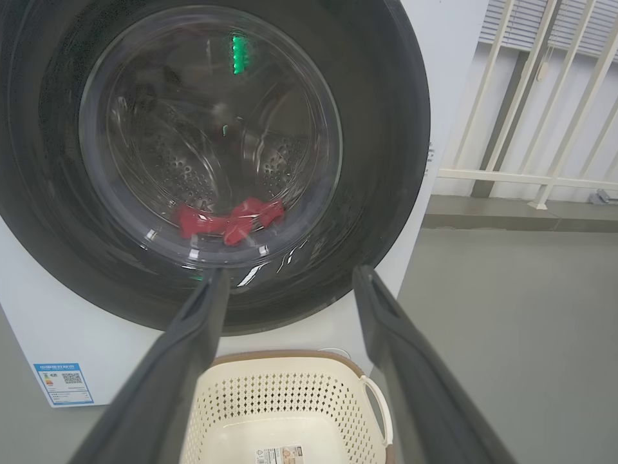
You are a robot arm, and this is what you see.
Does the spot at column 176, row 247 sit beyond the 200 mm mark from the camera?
yes
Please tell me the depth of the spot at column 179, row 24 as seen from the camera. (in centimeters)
~30.0 cm
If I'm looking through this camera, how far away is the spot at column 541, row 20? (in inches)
~48.3 in
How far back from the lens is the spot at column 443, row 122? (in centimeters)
~40.1 cm
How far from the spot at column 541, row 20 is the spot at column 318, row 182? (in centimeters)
~142.9 cm
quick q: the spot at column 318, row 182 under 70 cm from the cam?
yes
